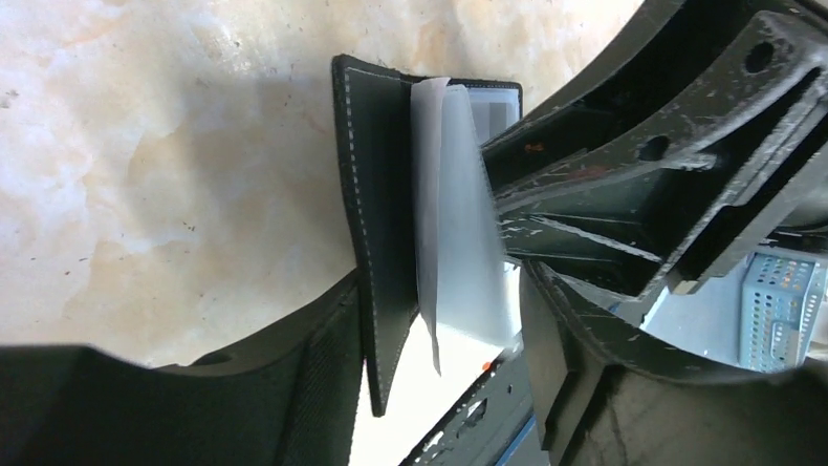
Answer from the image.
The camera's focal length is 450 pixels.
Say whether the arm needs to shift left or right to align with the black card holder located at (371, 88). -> Left
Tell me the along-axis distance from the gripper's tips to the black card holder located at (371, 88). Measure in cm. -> 2.3 cm
